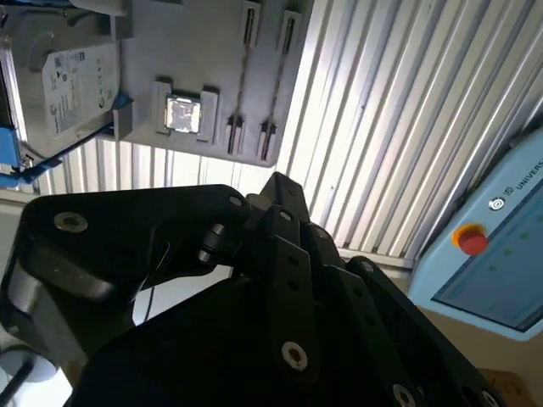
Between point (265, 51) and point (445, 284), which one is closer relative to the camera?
point (265, 51)

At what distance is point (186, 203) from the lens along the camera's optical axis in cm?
9.9

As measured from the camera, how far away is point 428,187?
400 mm

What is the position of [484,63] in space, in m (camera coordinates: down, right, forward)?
(-0.139, 0.212, 0.330)

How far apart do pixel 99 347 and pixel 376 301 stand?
0.080m

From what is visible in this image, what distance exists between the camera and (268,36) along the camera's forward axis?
0.312m

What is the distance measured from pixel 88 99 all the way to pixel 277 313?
0.924ft

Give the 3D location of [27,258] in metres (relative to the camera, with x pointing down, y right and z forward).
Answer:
(0.011, -0.050, 0.068)

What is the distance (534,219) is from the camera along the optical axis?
38.3 cm

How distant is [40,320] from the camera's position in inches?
2.73

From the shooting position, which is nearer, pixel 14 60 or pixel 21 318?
pixel 21 318

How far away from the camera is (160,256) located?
0.092 m

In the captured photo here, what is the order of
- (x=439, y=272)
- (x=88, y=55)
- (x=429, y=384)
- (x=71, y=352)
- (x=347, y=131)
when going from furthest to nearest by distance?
(x=439, y=272) → (x=347, y=131) → (x=88, y=55) → (x=429, y=384) → (x=71, y=352)

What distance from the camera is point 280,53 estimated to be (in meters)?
0.319

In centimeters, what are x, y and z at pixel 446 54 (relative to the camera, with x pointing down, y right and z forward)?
(-14.6, 17.3, 32.6)

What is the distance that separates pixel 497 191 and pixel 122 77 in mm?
415

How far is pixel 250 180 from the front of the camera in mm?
397

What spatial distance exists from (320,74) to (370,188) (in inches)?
5.81

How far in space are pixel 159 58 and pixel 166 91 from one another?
3.1 centimetres

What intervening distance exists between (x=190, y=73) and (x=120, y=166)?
0.468 feet

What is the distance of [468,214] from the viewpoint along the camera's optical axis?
38.3 cm

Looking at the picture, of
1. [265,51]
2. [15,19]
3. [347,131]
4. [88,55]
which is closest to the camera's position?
[15,19]

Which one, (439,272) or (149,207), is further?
(439,272)
